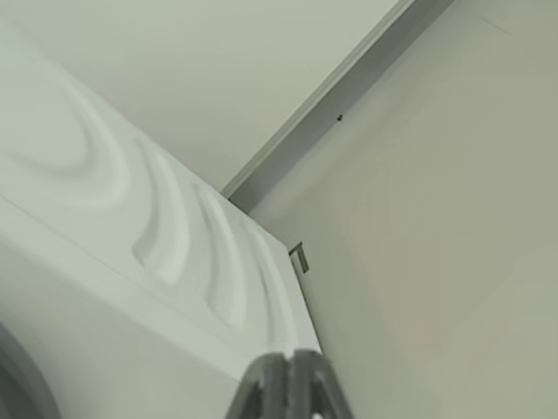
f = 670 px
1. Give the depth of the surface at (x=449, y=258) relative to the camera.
Approximately 0.797 meters.
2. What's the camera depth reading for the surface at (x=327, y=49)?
Approximately 1.187 meters.
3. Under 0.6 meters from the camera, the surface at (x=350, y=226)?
No.
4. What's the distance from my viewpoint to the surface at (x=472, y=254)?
Approximately 0.770 meters.
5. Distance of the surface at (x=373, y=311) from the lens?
Approximately 0.841 meters.
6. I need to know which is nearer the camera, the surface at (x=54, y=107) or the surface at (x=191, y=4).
The surface at (x=54, y=107).
